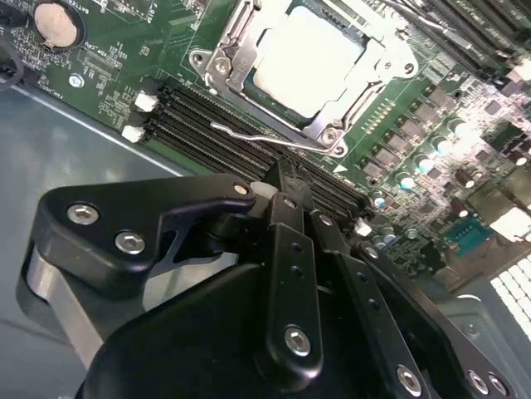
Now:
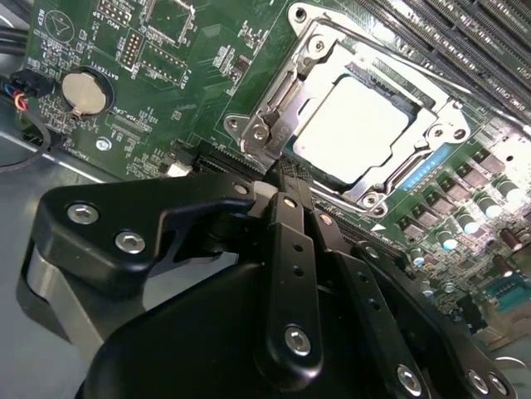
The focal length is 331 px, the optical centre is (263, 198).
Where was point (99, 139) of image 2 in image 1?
[72, 75]
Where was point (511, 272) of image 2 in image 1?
[466, 212]
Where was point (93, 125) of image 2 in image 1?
[66, 61]
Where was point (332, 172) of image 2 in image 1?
[292, 107]
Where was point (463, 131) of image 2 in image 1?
[412, 66]
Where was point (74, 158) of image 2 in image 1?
[48, 95]
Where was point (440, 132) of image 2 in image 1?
[390, 65]
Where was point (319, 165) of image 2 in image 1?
[278, 98]
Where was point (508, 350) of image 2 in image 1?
[465, 288]
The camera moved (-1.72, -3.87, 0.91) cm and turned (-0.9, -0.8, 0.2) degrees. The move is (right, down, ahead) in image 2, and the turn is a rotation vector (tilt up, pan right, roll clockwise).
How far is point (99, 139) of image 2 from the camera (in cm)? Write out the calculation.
In image 1: (72, 75)
Lens distortion: small
With the camera's turn undone = (72, 75) rotated by (0.9, 0.8, -0.2) degrees = (77, 71)
Disparity in y = 71 - 139 = -68 px
Pixels from centre = 71 - 198 = -127 px
Depth = (focal length · move down - pixels from centre · move ahead) / disparity = (331 · (-3.87) - (-127) · 0.91) / (-68) = (-1280.97 - (-115.57)) / (-68) = -1165.4 / (-68) = 17.1 cm
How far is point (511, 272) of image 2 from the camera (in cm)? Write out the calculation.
In image 1: (466, 212)
Lens distortion: small
With the camera's turn undone = (466, 212) rotated by (0.9, 0.8, -0.2) degrees = (472, 206)
Disparity in y = 206 - 272 = -66 px
Pixels from centre = 206 - 198 = 8 px
Depth = (focal length · move down - pixels from centre · move ahead) / disparity = (331 · (-3.87) - 8 · 0.91) / (-66) = (-1280.97 - 7.28) / (-66) = -1288.25 / (-66) = 19.5 cm
